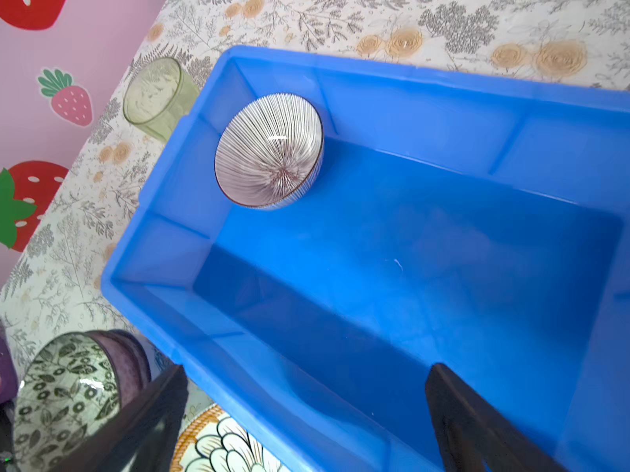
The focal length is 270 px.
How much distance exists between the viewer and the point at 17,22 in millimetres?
391

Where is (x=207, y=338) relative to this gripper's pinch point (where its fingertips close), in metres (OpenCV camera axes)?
(-0.083, 0.029, 0.119)

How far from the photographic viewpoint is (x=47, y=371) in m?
0.237

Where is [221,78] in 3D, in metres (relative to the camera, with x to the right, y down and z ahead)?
(-0.090, -0.142, 0.248)

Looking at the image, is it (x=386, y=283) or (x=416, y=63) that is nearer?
(x=386, y=283)

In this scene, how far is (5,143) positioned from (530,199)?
73.3 cm

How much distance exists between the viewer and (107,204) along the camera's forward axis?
40.0cm

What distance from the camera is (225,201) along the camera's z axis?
11.95 inches

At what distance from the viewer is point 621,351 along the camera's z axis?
16.7 cm

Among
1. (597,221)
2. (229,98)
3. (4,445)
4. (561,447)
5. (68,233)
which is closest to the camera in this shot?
(561,447)

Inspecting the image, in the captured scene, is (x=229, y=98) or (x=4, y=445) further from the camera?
(x=4, y=445)

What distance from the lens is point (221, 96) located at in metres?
0.254

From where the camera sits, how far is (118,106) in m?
0.459

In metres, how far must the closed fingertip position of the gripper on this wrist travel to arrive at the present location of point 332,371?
0.156

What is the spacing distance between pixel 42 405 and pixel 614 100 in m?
0.466

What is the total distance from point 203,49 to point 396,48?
1.025ft

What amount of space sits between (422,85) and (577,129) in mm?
91

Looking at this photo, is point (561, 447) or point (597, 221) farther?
point (597, 221)

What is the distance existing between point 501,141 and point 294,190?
15.7 centimetres

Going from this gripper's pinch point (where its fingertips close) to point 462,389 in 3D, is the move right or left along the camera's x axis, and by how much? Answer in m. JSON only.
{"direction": "right", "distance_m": 0.047}

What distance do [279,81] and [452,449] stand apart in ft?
0.884

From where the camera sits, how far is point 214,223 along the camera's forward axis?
0.301 meters

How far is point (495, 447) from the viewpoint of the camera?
65mm

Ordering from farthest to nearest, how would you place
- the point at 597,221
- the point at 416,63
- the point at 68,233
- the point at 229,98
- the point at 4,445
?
the point at 68,233, the point at 4,445, the point at 416,63, the point at 229,98, the point at 597,221

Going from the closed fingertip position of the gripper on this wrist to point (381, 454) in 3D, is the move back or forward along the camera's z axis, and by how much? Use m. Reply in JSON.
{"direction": "forward", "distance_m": 0.085}

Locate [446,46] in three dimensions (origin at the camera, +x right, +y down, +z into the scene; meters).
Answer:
(0.143, -0.195, 0.290)

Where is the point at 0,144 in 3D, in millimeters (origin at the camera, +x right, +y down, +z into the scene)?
(-522, -143, 418)
